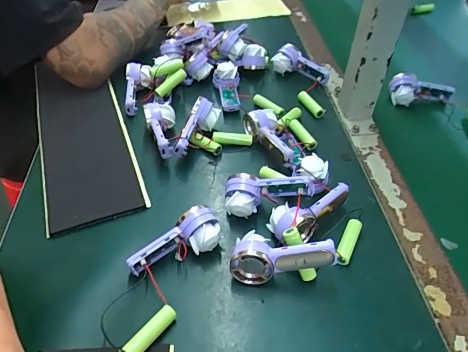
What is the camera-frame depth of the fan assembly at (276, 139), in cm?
46.4
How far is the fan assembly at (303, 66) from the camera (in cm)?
58.0
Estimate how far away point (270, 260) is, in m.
0.33
